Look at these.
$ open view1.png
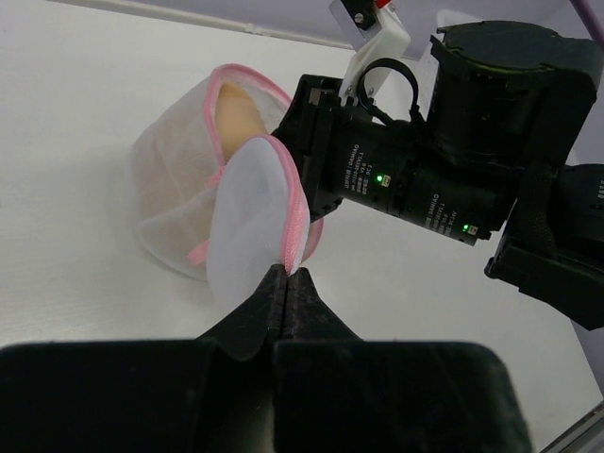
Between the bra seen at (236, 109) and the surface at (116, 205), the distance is 6.6 in.
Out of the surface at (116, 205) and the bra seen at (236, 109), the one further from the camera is the surface at (116, 205).
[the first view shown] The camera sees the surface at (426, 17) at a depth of 24.8 in.
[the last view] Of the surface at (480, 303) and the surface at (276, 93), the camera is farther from the surface at (480, 303).
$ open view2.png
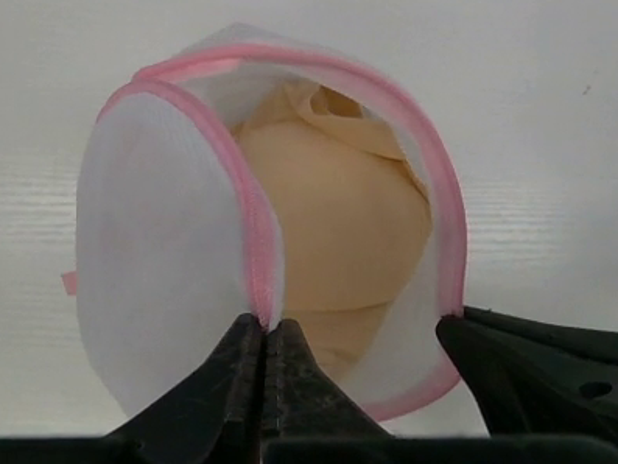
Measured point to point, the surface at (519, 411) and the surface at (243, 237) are 4.5 in apart.
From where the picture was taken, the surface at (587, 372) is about 6.9 in away.
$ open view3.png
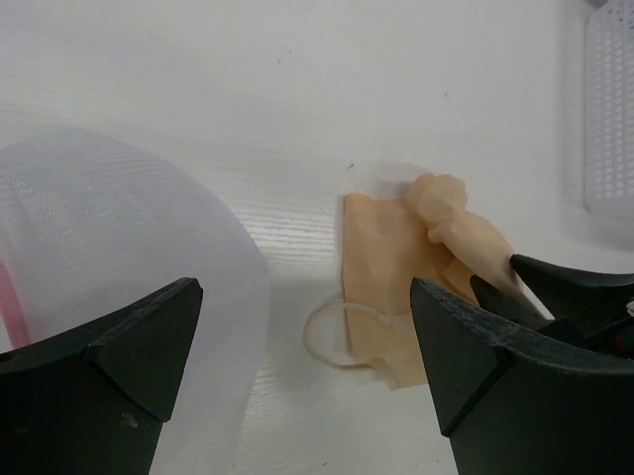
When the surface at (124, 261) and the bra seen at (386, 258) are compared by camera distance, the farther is the bra seen at (386, 258).
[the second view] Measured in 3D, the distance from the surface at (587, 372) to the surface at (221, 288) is 4.3 in.
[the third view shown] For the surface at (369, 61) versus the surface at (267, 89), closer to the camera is the surface at (267, 89).
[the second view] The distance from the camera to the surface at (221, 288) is 6.4 in.
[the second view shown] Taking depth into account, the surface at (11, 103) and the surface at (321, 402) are 12.3 in apart.
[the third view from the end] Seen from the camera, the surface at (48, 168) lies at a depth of 13.8 in.
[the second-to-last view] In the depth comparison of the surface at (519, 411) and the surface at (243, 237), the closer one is the surface at (243, 237).
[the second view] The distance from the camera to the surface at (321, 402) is 3.5 in.
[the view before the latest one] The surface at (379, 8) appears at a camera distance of 14.1 in.
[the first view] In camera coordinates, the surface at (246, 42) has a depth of 20.4 in.
